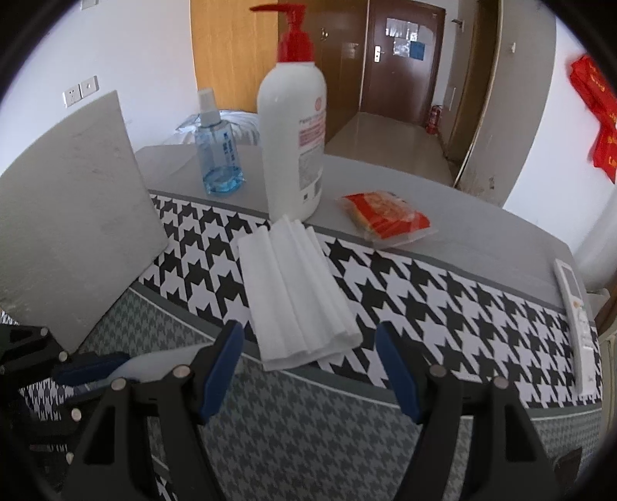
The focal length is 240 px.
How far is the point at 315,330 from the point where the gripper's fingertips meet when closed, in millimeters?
13

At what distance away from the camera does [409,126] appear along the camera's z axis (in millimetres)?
2716

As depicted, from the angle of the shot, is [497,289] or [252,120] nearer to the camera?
[497,289]

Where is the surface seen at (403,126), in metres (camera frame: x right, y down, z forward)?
(1.305, -1.879, 2.691)

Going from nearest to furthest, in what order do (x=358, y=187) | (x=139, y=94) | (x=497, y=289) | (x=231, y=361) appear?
(x=231, y=361) → (x=497, y=289) → (x=358, y=187) → (x=139, y=94)

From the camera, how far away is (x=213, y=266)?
0.631ft

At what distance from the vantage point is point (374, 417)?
0.392 feet

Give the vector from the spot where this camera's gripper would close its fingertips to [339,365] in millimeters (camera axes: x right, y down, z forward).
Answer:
(19, 31, 13)

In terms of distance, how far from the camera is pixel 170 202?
257 mm

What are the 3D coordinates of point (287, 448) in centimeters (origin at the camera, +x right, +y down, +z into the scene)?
(-1.3, 11.0, 10.7)

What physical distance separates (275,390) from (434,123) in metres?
3.534

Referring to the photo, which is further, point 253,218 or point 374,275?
point 253,218

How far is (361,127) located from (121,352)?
2.997 meters

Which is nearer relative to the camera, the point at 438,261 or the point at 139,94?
the point at 438,261

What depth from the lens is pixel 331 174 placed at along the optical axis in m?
0.287

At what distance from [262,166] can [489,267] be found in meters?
0.307

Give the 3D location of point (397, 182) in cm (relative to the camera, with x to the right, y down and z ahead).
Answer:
(11.5, -10.5, 28.3)

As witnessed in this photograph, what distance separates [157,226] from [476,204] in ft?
1.275

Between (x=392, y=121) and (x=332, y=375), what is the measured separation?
3.573 metres

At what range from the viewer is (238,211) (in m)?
0.240

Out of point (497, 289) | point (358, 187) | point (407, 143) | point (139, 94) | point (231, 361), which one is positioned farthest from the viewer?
point (407, 143)

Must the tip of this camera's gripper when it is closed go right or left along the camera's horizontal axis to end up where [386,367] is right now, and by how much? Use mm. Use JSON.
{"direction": "right", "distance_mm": 33}

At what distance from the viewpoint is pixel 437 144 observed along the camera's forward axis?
2.372 meters

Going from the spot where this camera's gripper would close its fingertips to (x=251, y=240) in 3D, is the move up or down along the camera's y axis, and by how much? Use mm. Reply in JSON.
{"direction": "up", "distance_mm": 56}

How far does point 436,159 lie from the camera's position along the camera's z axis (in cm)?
204.5

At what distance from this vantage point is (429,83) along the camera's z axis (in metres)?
2.222
